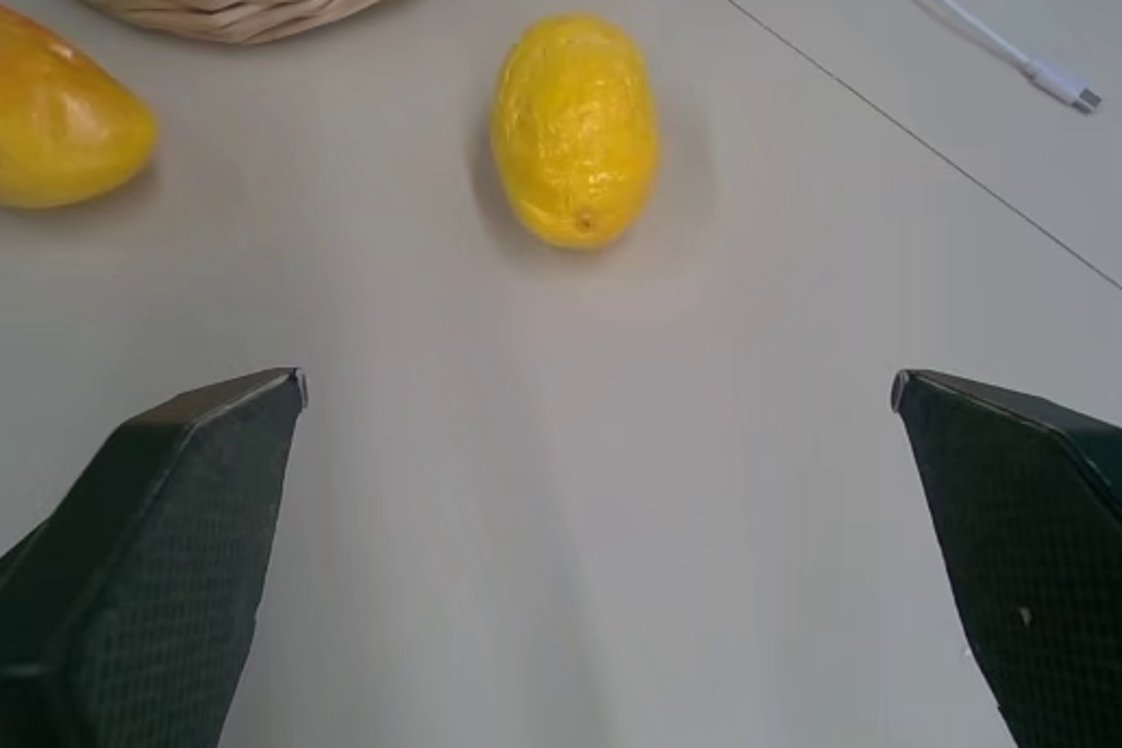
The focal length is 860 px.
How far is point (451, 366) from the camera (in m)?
0.257
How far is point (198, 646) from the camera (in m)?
0.071
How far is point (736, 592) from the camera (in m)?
0.230
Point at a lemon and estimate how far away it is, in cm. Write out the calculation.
Pixel: (577, 148)
Edge pixels: (575, 16), (575, 246)
Apparent size = 246 - 16 = 230 px
Physical size ~ 7.0 cm
Distance = focal length * physical size / apparent size = 860 * 7.0 / 230 = 26.2 cm
